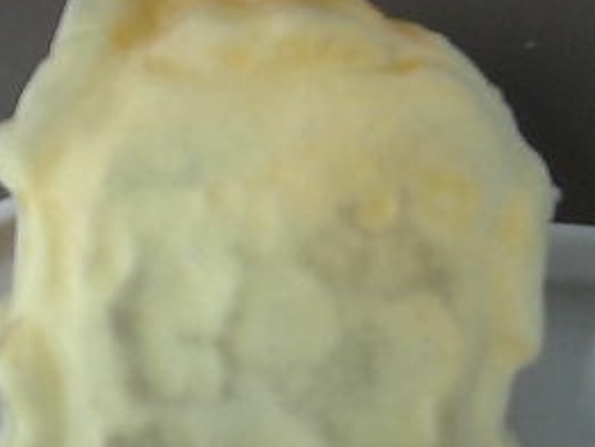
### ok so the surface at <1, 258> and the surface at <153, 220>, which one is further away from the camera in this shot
surface at <1, 258>

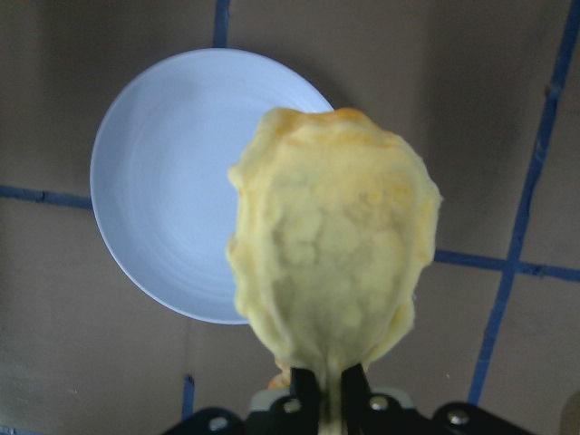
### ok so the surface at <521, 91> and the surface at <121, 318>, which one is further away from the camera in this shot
surface at <121, 318>

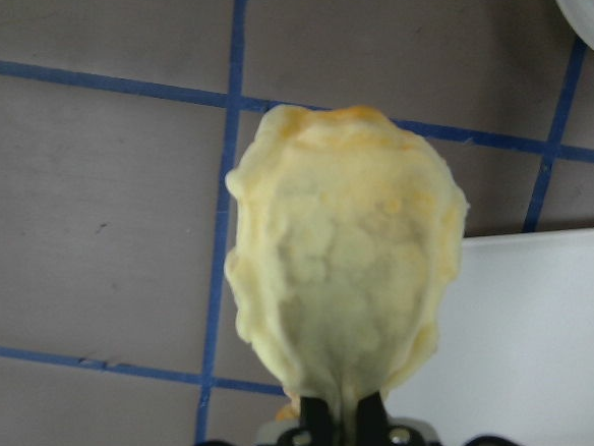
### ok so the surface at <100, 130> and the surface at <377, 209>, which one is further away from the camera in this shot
surface at <100, 130>

